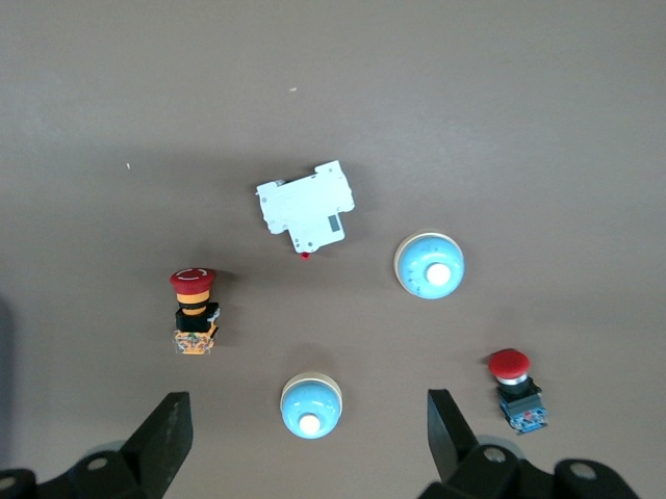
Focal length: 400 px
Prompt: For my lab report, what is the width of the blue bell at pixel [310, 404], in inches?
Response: 2.4in.

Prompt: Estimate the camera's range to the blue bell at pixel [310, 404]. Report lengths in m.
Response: 0.383m.

